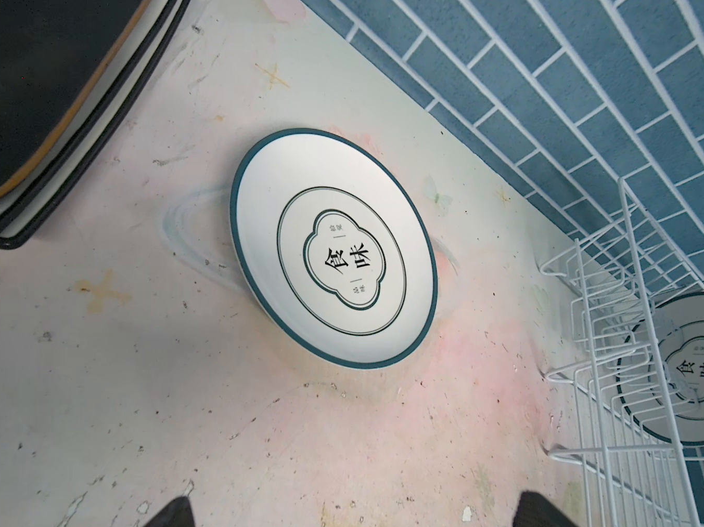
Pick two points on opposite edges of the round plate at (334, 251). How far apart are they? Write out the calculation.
Real size ≈ 18.0 cm
Edges: (263, 139), (402, 357)
Apparent size = √((402 - 263)² + (357 - 139)²) = 259 px
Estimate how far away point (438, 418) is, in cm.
29.0
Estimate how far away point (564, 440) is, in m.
0.386
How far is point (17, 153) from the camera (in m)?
0.140
